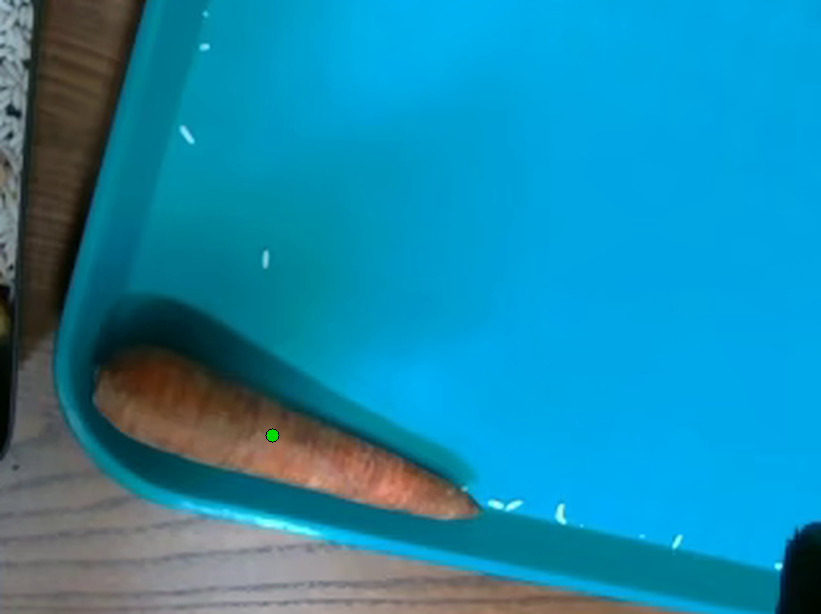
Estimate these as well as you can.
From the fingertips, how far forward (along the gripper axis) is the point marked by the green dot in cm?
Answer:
about 12.1 centimetres
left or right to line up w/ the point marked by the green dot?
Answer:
left
